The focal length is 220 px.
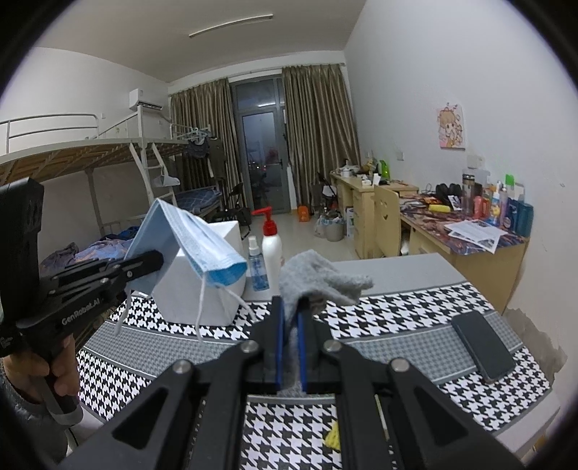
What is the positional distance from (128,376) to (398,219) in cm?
116.8

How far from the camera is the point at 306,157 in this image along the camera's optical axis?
3542 mm

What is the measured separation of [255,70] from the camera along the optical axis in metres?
2.991

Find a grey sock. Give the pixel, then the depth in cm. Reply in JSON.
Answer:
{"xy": [318, 278], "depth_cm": 13.3}

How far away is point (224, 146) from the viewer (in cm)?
351.1

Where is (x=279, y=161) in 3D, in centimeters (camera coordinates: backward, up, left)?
(-378.0, 152.3, 18.0)

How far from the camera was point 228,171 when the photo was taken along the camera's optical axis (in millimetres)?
3676

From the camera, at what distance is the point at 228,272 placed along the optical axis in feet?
0.481

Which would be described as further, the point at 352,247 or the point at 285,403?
the point at 352,247

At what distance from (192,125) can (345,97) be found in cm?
279.7

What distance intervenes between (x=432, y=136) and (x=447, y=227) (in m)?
1.050

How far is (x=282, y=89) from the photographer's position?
3.230m

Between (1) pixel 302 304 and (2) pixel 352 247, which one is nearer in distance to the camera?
(1) pixel 302 304

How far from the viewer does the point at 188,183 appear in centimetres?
375.6

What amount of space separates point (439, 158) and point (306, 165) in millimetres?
2554

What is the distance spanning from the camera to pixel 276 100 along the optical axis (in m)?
3.343

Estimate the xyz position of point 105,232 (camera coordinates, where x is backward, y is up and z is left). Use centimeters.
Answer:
(-200.9, 17.6, 224.8)

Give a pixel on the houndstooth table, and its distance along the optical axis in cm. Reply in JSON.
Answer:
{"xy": [379, 318], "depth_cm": 37.5}

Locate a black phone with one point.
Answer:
[482, 345]
